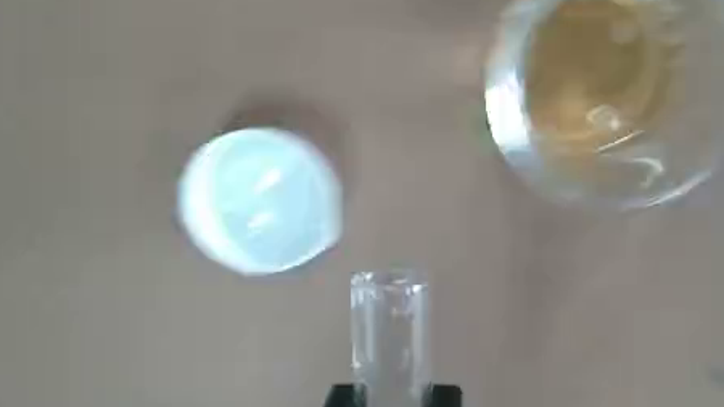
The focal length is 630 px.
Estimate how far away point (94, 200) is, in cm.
30.3
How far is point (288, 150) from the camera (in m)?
0.270
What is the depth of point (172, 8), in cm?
27.1
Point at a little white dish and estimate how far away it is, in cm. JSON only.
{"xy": [259, 200], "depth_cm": 28.0}
